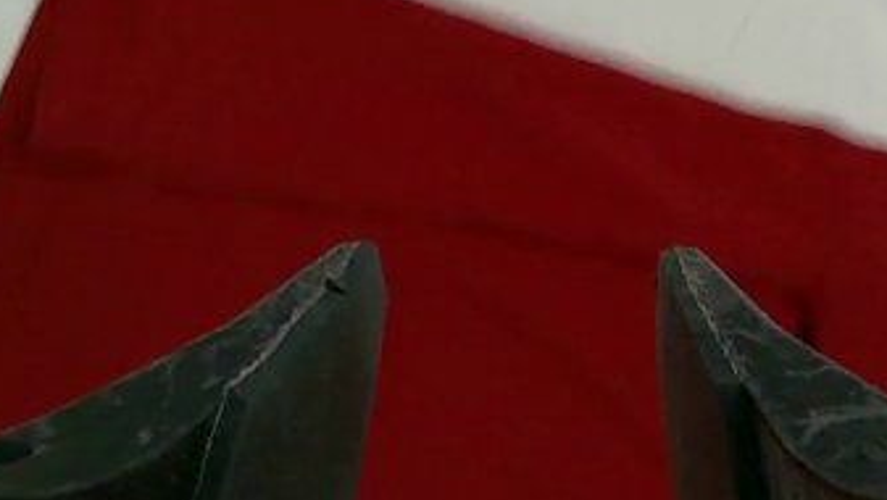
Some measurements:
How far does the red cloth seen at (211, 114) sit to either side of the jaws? 14 cm left, roughly.
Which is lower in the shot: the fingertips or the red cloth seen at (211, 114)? In the shot, the fingertips appear lower than the red cloth seen at (211, 114).
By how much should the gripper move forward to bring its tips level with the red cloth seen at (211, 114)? The red cloth seen at (211, 114) is 21 cm ahead.
